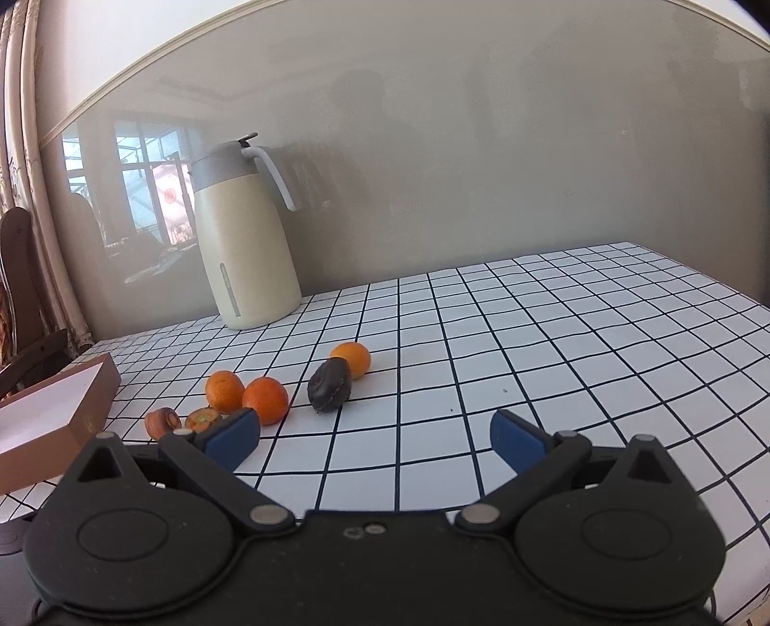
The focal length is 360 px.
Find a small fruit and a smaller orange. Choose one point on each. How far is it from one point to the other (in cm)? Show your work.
Small fruit: at (265, 394), depth ≈ 26.7 cm
Smaller orange: at (354, 353), depth ≈ 30.5 cm
Difference across the image ≈ 7.4 cm
Depth difference = 30.5 - 26.7 = 3.8 cm
Total distance = sqrt(difference across the image^2 + depth difference^2) = sqrt(7.4^2 + 3.8^2) = 8.3 cm
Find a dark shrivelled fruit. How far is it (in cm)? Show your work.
Location: (330, 383)
Edges: (329, 358), (329, 410)
Apparent size = 410 - 358 = 52 px
Actual size ≈ 4.1 cm
Depth = focal length * actual size / apparent size = 360 * 4.1 / 52 = 28.4 cm
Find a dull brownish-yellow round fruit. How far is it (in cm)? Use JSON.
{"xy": [161, 420], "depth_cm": 26.4}
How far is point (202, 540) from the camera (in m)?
0.05
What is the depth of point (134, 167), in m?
0.54
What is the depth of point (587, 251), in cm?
50.8
